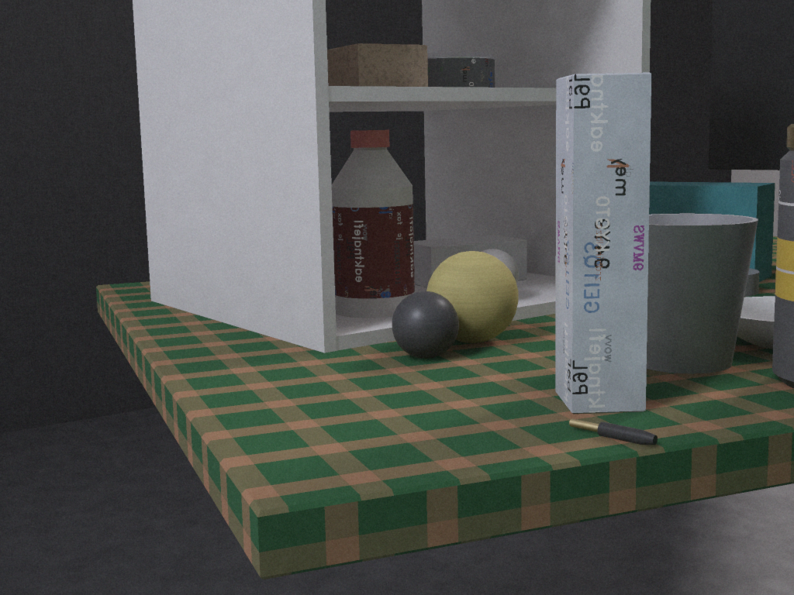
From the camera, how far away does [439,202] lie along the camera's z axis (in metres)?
1.110

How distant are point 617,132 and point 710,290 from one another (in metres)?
0.143

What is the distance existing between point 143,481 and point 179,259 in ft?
5.848

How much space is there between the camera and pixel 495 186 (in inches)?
40.66

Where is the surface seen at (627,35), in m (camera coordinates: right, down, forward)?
(0.197, -0.225, 0.875)

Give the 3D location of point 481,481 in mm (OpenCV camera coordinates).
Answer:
(37, 81, 450)

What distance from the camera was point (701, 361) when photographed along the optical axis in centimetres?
62.6

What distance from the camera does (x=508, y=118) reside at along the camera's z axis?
1.007 metres

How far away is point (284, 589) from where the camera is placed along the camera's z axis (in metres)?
1.924

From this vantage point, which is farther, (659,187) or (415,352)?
(659,187)

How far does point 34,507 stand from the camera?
2381mm

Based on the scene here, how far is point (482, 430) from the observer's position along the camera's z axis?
52.0 cm

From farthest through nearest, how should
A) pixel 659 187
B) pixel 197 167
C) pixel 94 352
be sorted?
pixel 94 352, pixel 659 187, pixel 197 167

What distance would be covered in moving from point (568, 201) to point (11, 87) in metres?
2.686

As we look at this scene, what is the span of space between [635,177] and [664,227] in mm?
92

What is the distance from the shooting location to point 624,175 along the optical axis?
0.525 metres

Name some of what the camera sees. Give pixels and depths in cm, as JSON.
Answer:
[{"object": "ball", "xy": [425, 325], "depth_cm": 66.2}, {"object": "plug", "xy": [617, 431], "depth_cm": 49.5}]

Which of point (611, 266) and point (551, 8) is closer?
point (611, 266)
